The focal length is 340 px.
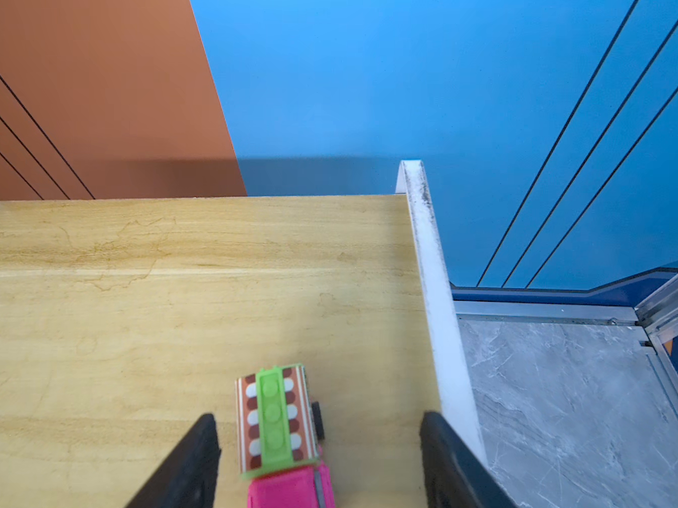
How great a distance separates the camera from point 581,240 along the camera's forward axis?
0.455 metres

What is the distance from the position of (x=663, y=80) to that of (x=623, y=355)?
0.362 metres

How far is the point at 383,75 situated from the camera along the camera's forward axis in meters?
0.286

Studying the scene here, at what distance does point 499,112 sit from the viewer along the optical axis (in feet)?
1.030

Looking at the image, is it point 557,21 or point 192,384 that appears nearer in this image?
point 192,384

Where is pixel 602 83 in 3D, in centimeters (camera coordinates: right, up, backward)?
(22.1, 13.5, -29.3)

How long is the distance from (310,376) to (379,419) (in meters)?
0.034

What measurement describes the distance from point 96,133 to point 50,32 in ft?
0.309

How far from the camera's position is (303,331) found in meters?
0.165

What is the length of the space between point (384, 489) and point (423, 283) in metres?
0.075

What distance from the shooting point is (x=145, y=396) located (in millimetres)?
148

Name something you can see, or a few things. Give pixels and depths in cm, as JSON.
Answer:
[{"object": "pink truck", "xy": [284, 440], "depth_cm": 11.1}, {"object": "top board", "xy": [82, 319], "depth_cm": 16.8}]

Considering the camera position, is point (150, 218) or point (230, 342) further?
point (150, 218)

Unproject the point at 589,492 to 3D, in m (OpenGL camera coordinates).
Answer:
(0.285, -0.254, -0.417)

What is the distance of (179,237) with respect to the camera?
19.6 centimetres

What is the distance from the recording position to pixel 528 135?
1.089 ft

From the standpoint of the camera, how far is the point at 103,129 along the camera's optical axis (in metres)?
0.332

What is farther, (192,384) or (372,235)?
(372,235)
